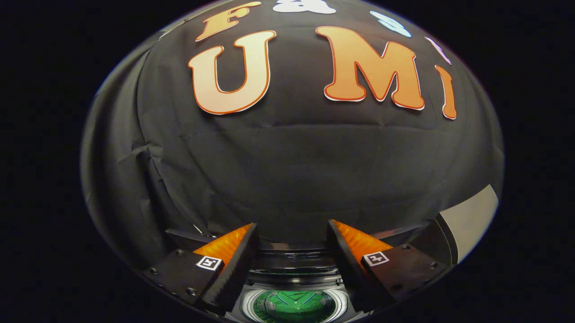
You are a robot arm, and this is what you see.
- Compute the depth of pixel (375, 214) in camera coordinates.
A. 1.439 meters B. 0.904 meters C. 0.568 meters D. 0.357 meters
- C.
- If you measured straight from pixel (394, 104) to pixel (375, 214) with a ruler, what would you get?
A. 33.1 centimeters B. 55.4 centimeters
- B.
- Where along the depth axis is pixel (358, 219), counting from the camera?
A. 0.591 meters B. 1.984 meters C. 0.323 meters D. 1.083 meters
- A.
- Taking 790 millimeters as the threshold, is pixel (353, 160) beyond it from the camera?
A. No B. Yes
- A.
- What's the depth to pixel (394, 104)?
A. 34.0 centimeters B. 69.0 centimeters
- A.
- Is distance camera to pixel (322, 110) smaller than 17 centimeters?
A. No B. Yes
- A.
